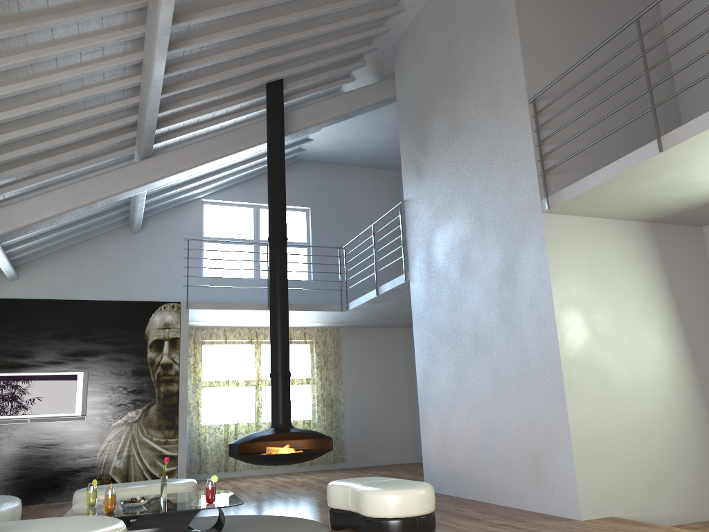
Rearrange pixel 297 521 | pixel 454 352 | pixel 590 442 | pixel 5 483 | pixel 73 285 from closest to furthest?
pixel 590 442, pixel 297 521, pixel 454 352, pixel 5 483, pixel 73 285

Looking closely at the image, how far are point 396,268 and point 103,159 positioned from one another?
6.22 metres

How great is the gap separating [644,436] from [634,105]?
318 cm

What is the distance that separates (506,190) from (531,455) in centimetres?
241

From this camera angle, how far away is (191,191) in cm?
1053

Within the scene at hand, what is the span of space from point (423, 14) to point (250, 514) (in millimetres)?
6077

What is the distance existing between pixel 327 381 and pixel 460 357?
10.4 metres

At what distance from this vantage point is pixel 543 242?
5295 mm

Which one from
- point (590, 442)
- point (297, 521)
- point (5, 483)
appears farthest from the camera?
point (5, 483)

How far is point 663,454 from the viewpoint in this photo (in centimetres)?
516

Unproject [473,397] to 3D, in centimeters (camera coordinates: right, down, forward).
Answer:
(121, 133, 621)

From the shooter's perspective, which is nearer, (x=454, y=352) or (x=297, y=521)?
(x=297, y=521)

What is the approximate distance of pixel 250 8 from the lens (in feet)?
19.4

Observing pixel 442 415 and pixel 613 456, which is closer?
pixel 613 456

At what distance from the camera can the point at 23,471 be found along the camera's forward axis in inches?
303

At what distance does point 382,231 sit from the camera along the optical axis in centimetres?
1229

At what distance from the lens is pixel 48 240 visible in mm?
9480

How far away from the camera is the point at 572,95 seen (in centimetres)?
580

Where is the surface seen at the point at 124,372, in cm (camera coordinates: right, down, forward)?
(-313, 145, 839)

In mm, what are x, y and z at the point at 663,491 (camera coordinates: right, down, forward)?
(2554, 1862, 5073)

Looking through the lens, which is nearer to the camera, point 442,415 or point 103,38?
point 103,38

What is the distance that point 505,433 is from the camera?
568 cm

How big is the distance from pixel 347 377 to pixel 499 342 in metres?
5.81
